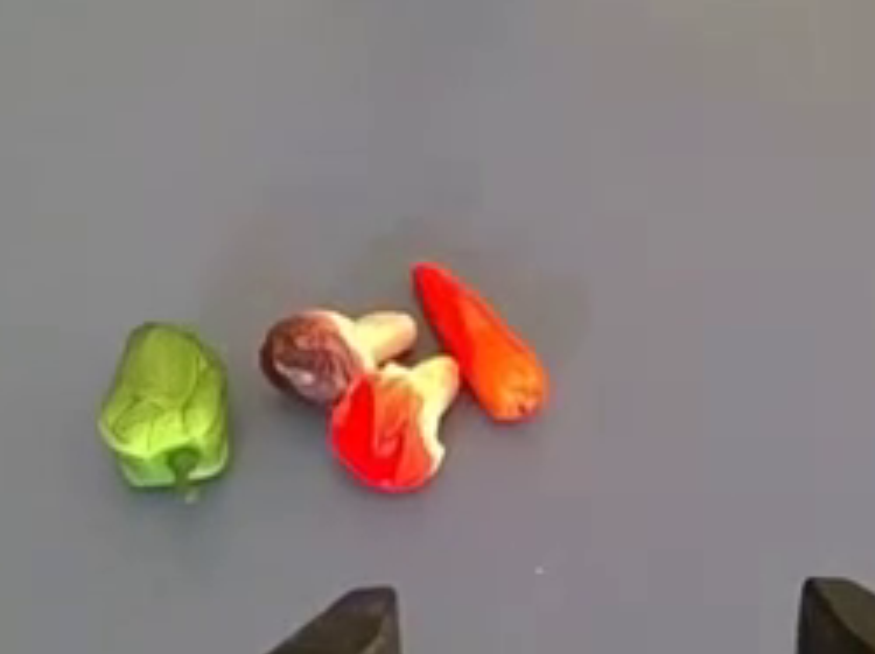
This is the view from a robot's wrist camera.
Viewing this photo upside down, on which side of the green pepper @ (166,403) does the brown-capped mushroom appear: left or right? Left
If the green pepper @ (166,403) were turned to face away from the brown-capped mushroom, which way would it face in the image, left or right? Left
